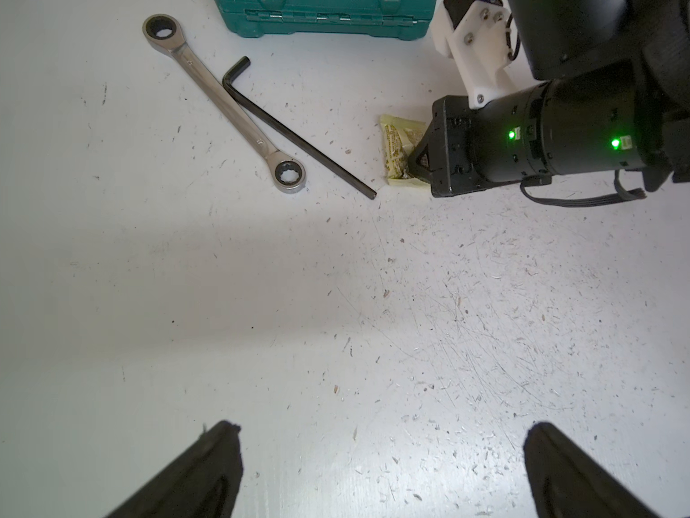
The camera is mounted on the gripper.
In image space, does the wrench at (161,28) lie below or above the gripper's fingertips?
above
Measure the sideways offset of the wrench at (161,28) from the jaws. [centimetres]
23.8 centimetres to the left
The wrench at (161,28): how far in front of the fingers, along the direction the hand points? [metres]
0.328 metres
